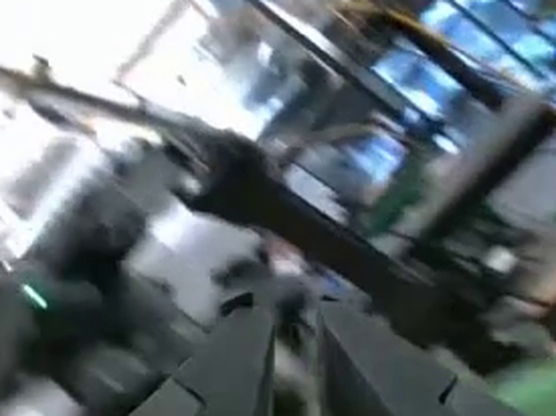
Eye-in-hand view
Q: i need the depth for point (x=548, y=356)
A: Its depth is about 70.1cm.
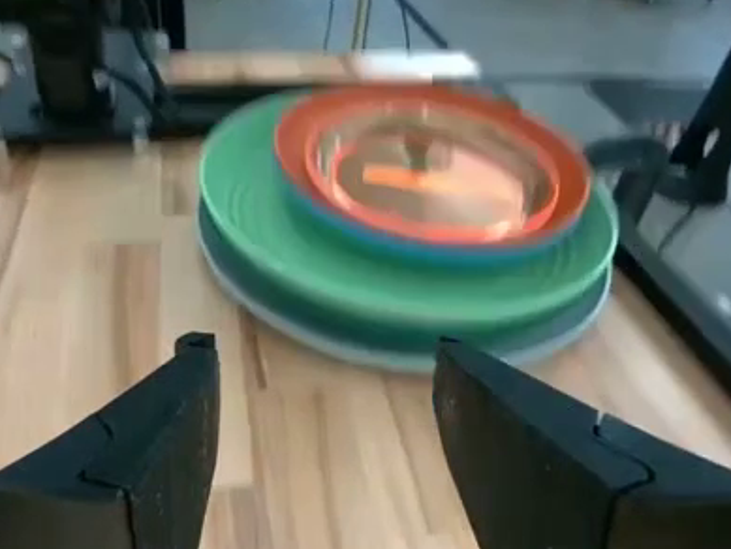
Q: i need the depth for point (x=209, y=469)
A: Its depth is about 9.2cm.
